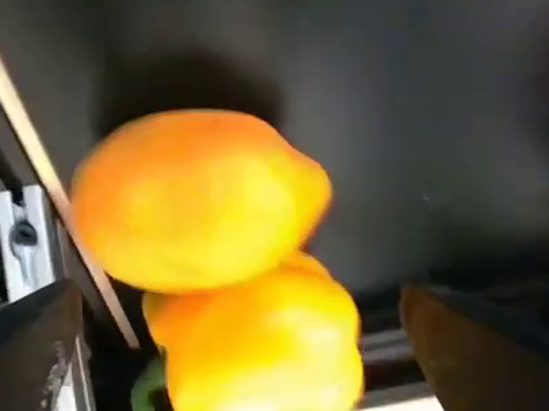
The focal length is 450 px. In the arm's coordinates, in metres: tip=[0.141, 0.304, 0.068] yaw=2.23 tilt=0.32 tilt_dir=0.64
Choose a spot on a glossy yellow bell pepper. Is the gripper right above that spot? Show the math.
Glossy yellow bell pepper: at (252, 358)
Going straight down, the gripper lands at: (252, 240)
Gap right in the picture ≈ 0.002 m
Gap up in the picture ≈ -0.040 m
Picture right, in the arm's axes = (cos(yaw), sin(yaw)) = (cos(2.23), sin(2.23)) = (-0.612, 0.790)
Picture up, in the arm's axes = (-sin(yaw), cos(yaw)) = (-0.790, -0.612)
Move = gap right × picture right + gap up × picture up = 0.002 × (-0.612, 0.790) + (-0.040) × (-0.790, -0.612) = (0.030, 0.026) m
New position = tip + move = (0.141, 0.304) + (0.030, 0.026) = (0.171, 0.330) m
Distance to move = √(0.030² + 0.026²) = 0.040 m
Lined up (within 0.02 m)? 0.040 ≥ 0.02, so no
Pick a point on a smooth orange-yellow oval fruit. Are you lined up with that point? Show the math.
Smooth orange-yellow oval fruit: at (191, 196)
Going straight down, the gripper lands at: (252, 240)
Gap right in the picture ≈ -0.017 m
Gap up in the picture ≈ 0.012 m
Picture right, in the arm's axes = (cos(yaw), sin(yaw)) = (cos(2.23), sin(2.23)) = (-0.612, 0.790)
Picture up, in the arm's axes = (-sin(yaw), cos(yaw)) = (-0.790, -0.612)
Move = gap right × picture right + gap up × picture up = -0.017 × (-0.612, 0.790) + 0.012 × (-0.790, -0.612) = (0.001, -0.021) m
New position = tip + move = (0.141, 0.304) + (0.001, -0.021) = (0.142, 0.283) m
Distance to move = √(0.001² + (-0.021)²) = 0.021 m
Lined up (within 0.02 m)? 0.021 ≥ 0.02, so no
